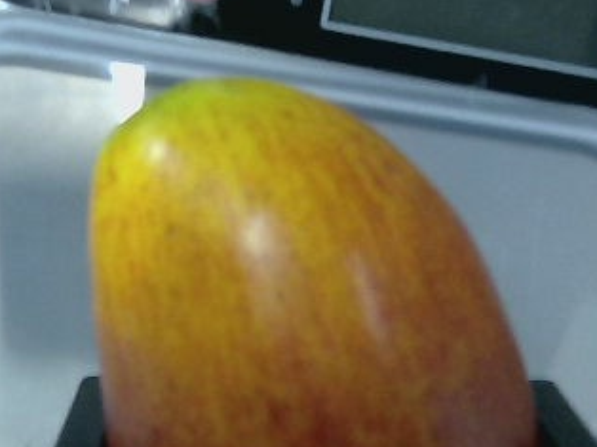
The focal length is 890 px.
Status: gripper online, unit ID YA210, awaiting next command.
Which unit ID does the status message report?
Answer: The status message reports unit ID YA210.
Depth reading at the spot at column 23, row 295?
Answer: 17.1 cm
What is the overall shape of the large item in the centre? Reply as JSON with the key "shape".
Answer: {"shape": "oval"}
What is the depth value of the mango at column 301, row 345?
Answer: 11.8 cm
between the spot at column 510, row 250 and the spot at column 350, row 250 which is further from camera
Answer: the spot at column 510, row 250
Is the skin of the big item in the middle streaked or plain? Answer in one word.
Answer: Streaked
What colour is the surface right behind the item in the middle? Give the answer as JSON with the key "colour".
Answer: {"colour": "grey"}
